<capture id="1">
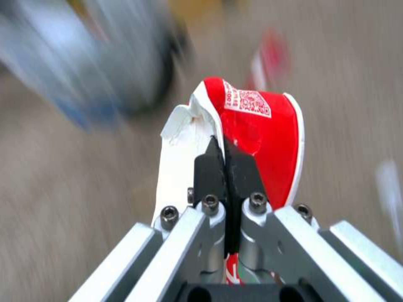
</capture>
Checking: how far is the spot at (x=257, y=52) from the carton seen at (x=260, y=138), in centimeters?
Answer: Around 20.8 cm.
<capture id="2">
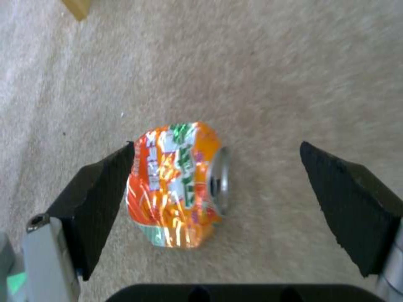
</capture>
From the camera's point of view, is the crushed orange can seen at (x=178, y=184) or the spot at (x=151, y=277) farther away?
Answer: It's the spot at (x=151, y=277).
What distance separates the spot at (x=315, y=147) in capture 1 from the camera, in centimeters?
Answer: That's 25.6 cm.
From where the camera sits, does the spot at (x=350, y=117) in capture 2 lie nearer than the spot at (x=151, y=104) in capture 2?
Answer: yes
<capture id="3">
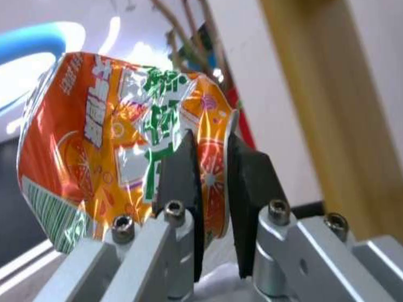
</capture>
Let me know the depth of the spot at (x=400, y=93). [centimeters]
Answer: Depth: 84.2 cm.
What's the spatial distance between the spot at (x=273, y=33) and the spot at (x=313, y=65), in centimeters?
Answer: They're about 8.2 cm apart.
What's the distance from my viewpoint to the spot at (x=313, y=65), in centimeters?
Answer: It's about 42.2 cm away.
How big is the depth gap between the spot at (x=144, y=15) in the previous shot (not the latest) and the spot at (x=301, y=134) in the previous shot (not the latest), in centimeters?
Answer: Just about 15.7 cm.
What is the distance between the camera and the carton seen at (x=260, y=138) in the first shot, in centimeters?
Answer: The depth is 14.4 cm.
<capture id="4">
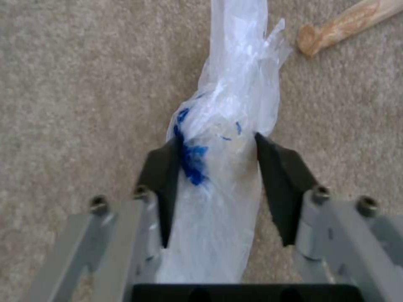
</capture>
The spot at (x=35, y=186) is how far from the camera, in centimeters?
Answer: It's 16.2 cm away.
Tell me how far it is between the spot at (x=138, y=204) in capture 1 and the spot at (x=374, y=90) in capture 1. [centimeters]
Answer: I'd say 34.0 cm.
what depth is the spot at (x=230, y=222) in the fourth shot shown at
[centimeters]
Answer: Roughly 13.9 cm.
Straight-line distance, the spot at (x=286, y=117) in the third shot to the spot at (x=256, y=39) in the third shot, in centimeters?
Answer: I'd say 27.2 cm.
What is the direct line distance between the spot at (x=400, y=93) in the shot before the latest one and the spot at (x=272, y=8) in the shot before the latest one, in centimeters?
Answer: It's about 69.0 cm.
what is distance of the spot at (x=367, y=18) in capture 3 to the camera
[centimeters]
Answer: Approximately 85.3 cm.
